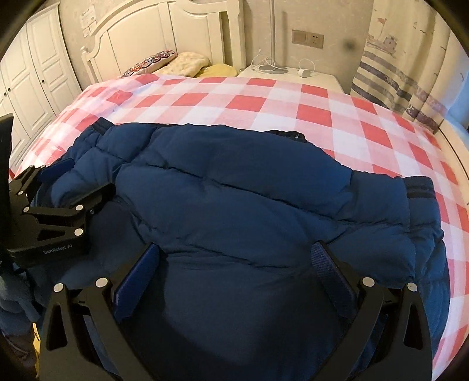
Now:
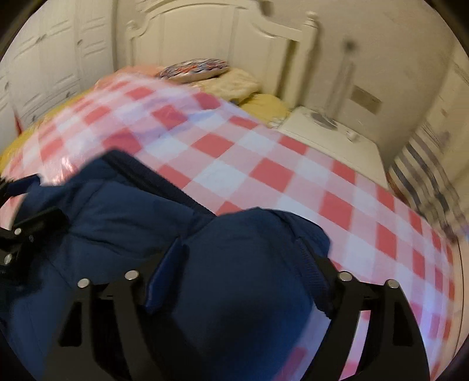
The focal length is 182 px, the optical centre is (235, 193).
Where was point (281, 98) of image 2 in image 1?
[230, 64]
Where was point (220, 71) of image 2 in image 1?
[168, 59]
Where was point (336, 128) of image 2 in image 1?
[287, 71]
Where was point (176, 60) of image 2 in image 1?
[130, 65]
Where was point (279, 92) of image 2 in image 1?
[227, 59]
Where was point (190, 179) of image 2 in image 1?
hidden
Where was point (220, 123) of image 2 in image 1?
[157, 88]
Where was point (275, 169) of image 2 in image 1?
[192, 96]
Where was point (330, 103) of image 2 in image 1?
[275, 52]
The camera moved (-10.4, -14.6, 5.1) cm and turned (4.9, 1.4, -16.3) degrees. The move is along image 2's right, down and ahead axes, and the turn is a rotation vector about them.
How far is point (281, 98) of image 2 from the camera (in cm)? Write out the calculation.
In image 1: (230, 64)
Lens distortion: too large to triangulate
Depth by eye ~ 92.2 cm
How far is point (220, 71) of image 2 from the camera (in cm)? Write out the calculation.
In image 1: (168, 59)
Lens distortion: too large to triangulate
Depth by eye ~ 76.5 cm
